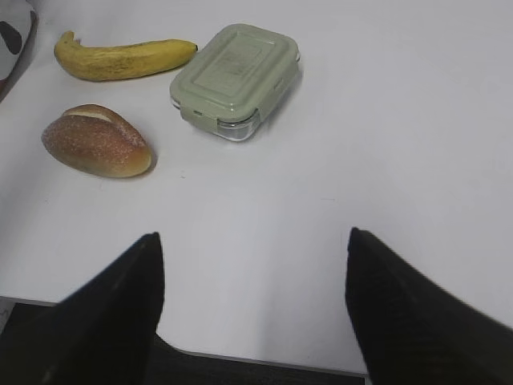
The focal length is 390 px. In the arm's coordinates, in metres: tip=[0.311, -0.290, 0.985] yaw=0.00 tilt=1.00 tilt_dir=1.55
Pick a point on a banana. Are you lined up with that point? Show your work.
Banana: at (122, 62)
Going straight down, the gripper lands at: (245, 363)
Gap right in the image ≈ -0.146 m
Gap up in the image ≈ 0.333 m
Image right, in the arm's axes = (cos(yaw), sin(yaw)) = (cos(0.00), sin(0.00)) = (1.000, 0.000)
Image up, in the arm's axes = (-sin(yaw), cos(yaw)) = (0.000, 1.000)
Move = gap right × image right + gap up × image up = -0.146 × (1.000, 0.000) + 0.333 × (0.000, 1.000) = (-0.146, 0.333) m
Target = tip + move = (0.311, -0.290) + (-0.146, 0.333) = (0.165, 0.043) m
Distance to move = √((-0.146)² + 0.333²) = 0.364 m
Lined up (within 0.02 m)? 0.364 ≥ 0.02, so no
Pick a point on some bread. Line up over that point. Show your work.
Bread: at (91, 139)
Going straight down, the gripper lands at: (245, 363)
Gap right in the image ≈ -0.142 m
Gap up in the image ≈ 0.188 m
Image right, in the arm's axes = (cos(yaw), sin(yaw)) = (cos(0.00), sin(0.00)) = (1.000, 0.000)
Image up, in the arm's axes = (-sin(yaw), cos(yaw)) = (0.000, 1.000)
Move = gap right × image right + gap up × image up = -0.142 × (1.000, 0.000) + 0.188 × (0.000, 1.000) = (-0.142, 0.188) m
Target = tip + move = (0.311, -0.290) + (-0.142, 0.188) = (0.169, -0.102) m
Distance to move = √((-0.142)² + 0.188²) = 0.236 m
Lined up before moving (within 0.02 m)? 0.236 ≥ 0.02, so no
